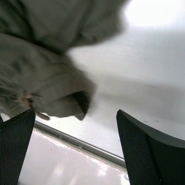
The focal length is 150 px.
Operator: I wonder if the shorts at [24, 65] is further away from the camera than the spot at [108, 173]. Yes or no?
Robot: no
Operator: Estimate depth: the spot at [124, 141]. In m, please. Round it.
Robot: 0.12
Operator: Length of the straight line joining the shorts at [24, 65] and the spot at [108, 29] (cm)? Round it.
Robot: 12
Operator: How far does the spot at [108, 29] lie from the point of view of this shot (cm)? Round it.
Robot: 17
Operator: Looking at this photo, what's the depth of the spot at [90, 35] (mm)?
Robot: 179
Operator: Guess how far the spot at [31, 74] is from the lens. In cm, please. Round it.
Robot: 20
